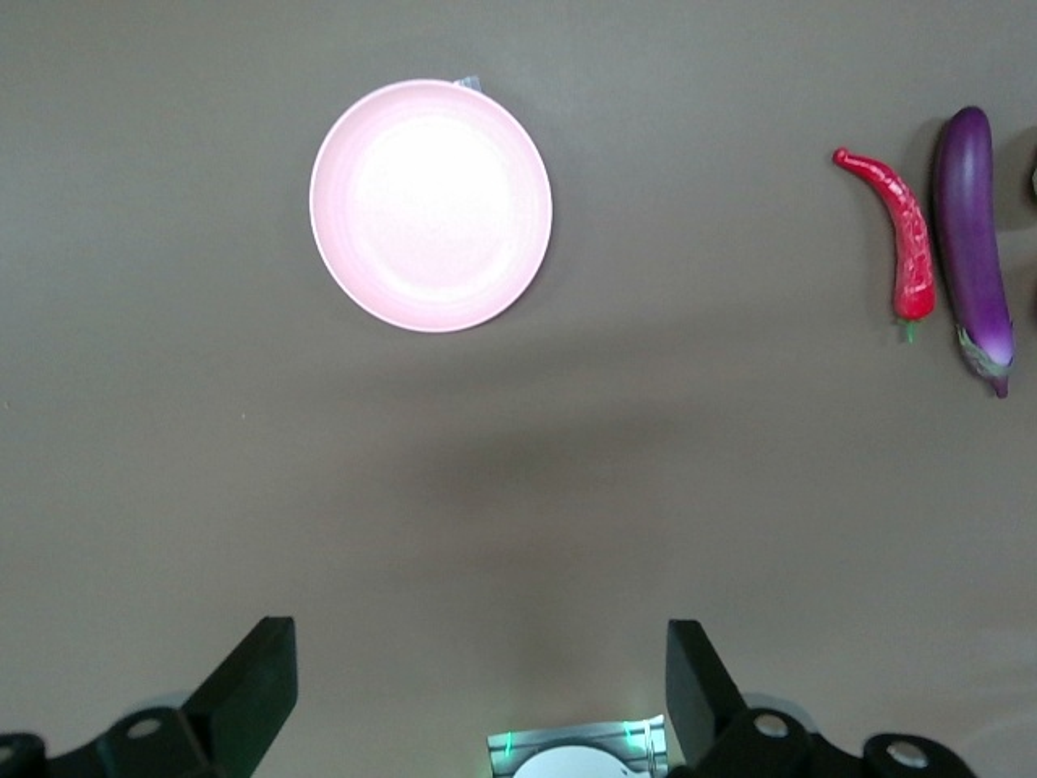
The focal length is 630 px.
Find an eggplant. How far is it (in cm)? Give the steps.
Position in the image: (963, 174)
Endpoints: (956, 113), (985, 379)
Apparent size = √((985 − 956)² + (379 − 113)²) = 268 px
Actual size ≈ 23.0 cm
Depth = focal length × actual size ÷ apparent size = 630 × 23.0 ÷ 268 = 54.1 cm
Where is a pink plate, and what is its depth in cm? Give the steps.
Position in the image: (430, 190)
Endpoints: (431, 81), (431, 331)
Apparent size = 331 − 81 = 250 px
Actual size ≈ 19.7 cm
Depth = focal length × actual size ÷ apparent size = 630 × 19.7 ÷ 250 = 49.6 cm
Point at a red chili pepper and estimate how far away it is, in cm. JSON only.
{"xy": [916, 287], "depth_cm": 53.1}
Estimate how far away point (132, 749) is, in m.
0.097
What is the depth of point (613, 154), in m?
0.521
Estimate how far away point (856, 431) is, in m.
0.585
